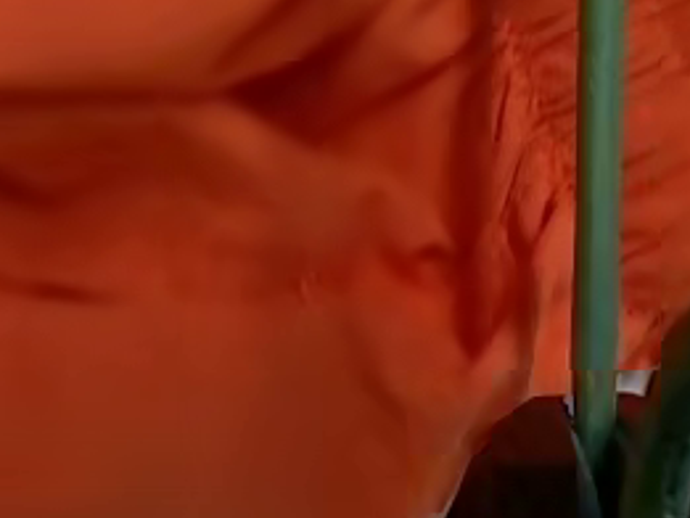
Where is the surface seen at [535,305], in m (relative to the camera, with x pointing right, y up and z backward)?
(0.020, -0.005, -0.109)

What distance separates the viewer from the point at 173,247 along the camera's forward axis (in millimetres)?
109

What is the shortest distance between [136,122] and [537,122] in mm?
42

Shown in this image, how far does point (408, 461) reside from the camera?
0.109 m

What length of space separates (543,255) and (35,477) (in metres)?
0.057

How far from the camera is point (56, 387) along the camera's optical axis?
0.349 ft

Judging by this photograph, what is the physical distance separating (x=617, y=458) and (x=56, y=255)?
0.060m

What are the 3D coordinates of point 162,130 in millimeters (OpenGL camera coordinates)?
(-17, 12, -104)

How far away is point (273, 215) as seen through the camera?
0.110 meters

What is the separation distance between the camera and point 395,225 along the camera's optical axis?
0.114m

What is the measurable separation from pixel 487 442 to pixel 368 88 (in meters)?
0.047

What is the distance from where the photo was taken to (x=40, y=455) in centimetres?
10.7

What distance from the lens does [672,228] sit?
0.353 ft

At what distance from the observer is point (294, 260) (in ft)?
0.367

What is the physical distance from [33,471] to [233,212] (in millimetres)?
33

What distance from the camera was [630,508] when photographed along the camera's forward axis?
2.58 inches

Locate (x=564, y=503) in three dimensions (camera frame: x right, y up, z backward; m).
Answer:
(0.015, -0.017, -0.070)
